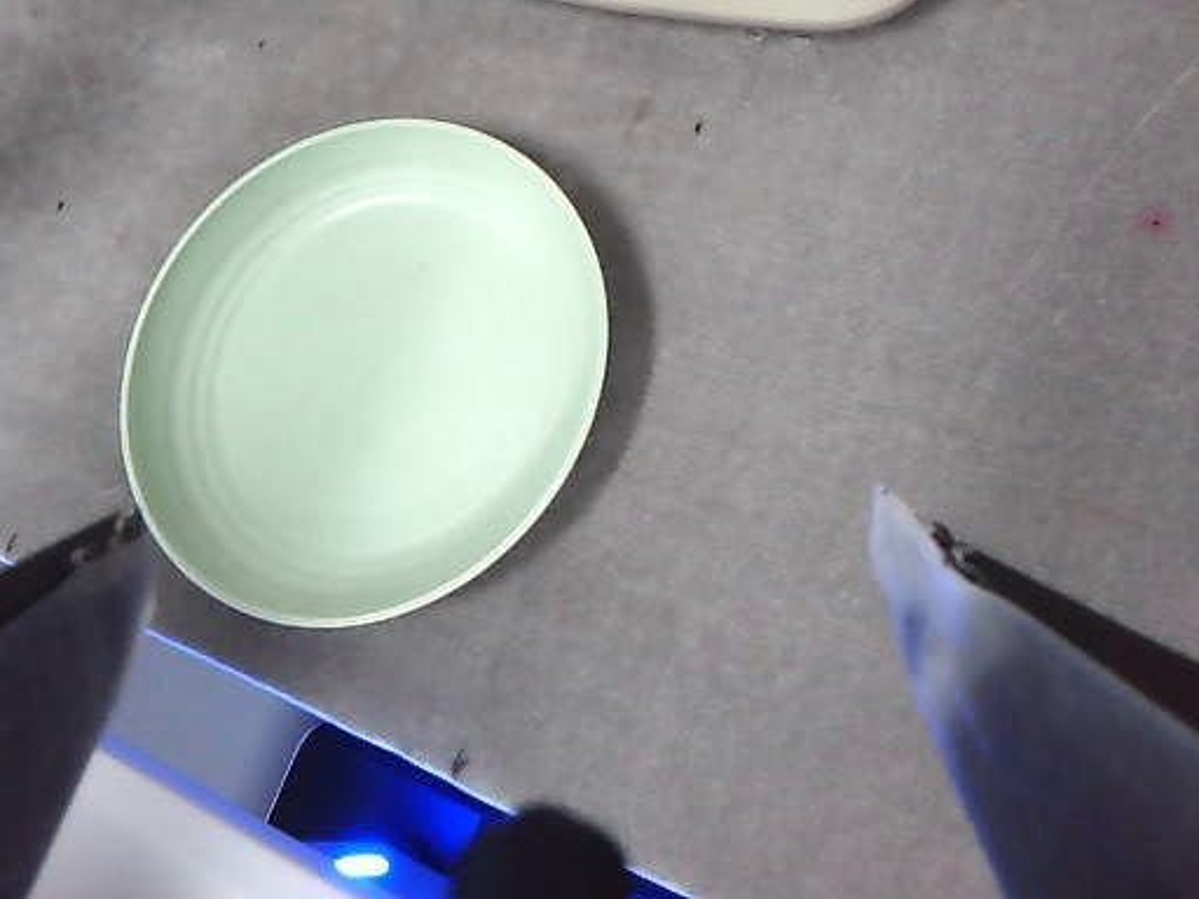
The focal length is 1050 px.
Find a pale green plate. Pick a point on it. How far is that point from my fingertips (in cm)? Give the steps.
Where the fingertips would meet: at (523, 537), depth ≈ 13.4 cm
Pale green plate: at (361, 382), depth ≈ 41.1 cm
Ahead = object depth − fingertip depth = 41.1 − 13.4 = 27.7 cm
Right of the fingertips ≈ -6.3 cm
Down from the fingertips ≈ -0.7 cm
Total distance = √(ahead² + right² + down²) = √(27.7² + (-6.3)² + (-0.7)²) = 28.4 cm
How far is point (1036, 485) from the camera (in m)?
0.332
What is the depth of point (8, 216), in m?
0.507
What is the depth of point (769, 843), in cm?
32.4
